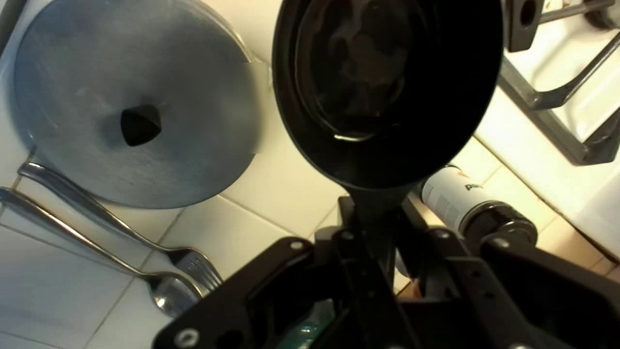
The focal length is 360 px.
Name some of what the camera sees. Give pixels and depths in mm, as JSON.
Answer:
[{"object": "lid", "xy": [141, 91], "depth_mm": 227}, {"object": "counter", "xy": [276, 194], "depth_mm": 310}, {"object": "pan", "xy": [387, 154], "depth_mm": 167}, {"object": "jar", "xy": [455, 196], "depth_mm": 277}, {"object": "fork", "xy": [109, 218], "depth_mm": 283}]

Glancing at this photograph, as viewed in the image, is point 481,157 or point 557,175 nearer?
point 481,157

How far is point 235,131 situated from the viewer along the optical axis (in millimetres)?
253

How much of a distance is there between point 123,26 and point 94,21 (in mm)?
15

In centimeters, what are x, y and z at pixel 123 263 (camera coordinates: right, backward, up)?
(-16.2, -30.6, -7.4)

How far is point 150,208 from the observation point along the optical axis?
268mm

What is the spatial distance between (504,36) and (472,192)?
0.531ft

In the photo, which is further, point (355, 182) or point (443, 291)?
point (355, 182)

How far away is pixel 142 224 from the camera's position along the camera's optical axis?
0.976ft

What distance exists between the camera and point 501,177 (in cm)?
35.2

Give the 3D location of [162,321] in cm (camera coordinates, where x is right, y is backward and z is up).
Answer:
(-14.8, -35.1, -14.2)

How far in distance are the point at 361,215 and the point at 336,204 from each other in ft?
0.57

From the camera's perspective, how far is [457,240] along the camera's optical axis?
0.12 metres

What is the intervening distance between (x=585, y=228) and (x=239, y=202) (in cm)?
40.3

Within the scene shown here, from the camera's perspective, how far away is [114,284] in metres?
0.32

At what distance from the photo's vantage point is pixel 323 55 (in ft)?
0.52

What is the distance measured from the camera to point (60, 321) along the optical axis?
326 millimetres
